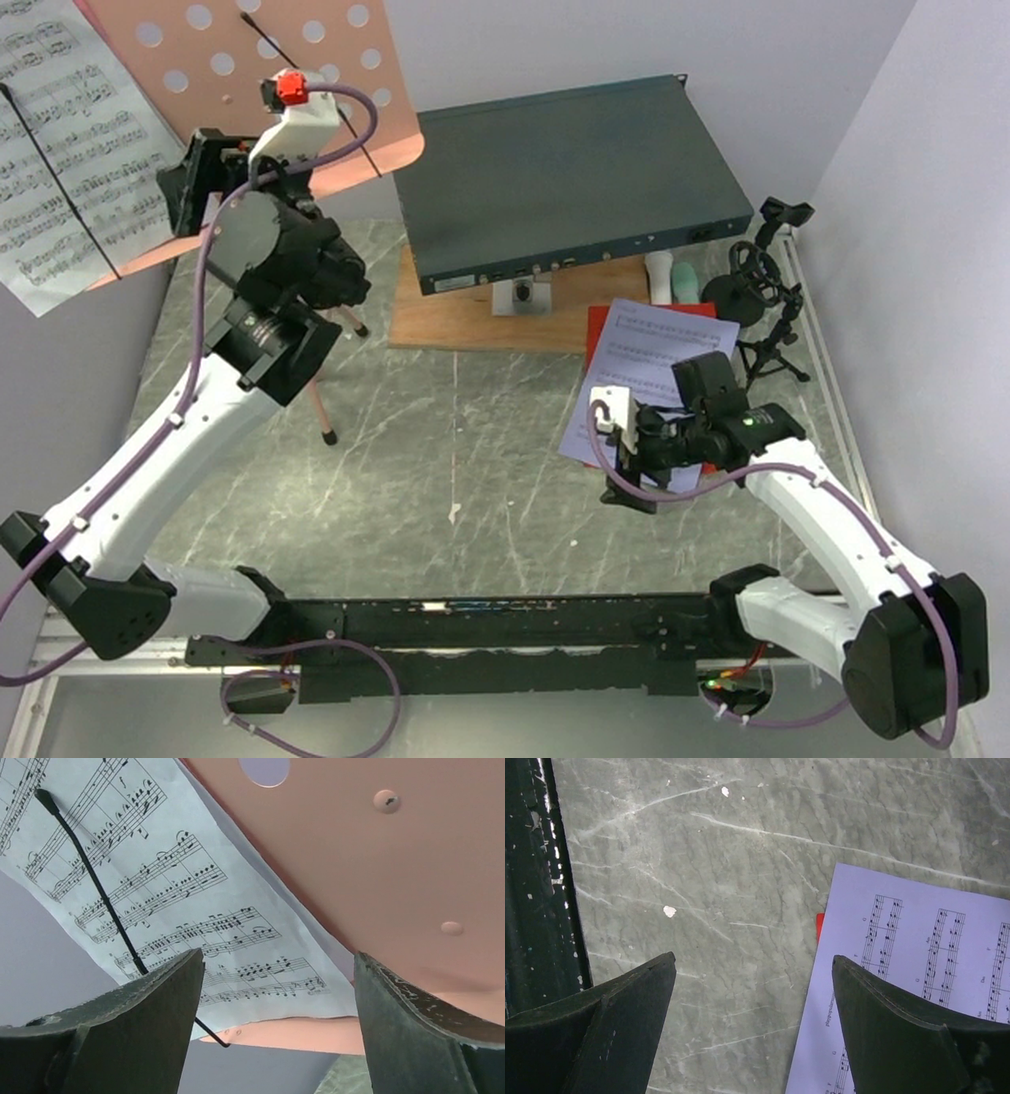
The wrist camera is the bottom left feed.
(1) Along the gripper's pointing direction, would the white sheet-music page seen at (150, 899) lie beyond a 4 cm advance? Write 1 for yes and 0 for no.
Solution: 1
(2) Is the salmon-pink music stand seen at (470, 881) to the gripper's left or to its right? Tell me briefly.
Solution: Right, judging by the image.
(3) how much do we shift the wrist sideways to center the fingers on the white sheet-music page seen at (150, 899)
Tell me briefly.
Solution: 7.5 cm left, more or less.
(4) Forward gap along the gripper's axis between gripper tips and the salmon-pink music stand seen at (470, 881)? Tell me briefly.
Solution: 1.1 cm forward.
